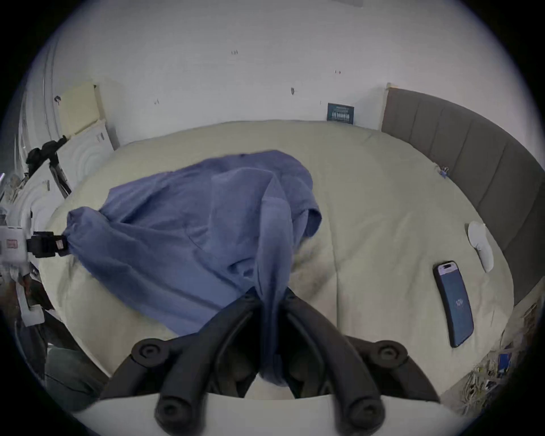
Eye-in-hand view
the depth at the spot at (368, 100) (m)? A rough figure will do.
0.73 meters
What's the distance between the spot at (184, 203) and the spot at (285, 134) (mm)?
477 millimeters
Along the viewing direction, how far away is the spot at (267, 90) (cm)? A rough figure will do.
78 centimeters
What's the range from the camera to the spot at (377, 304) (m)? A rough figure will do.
0.15 meters
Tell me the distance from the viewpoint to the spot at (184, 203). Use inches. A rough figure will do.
10 inches
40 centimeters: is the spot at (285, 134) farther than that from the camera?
yes
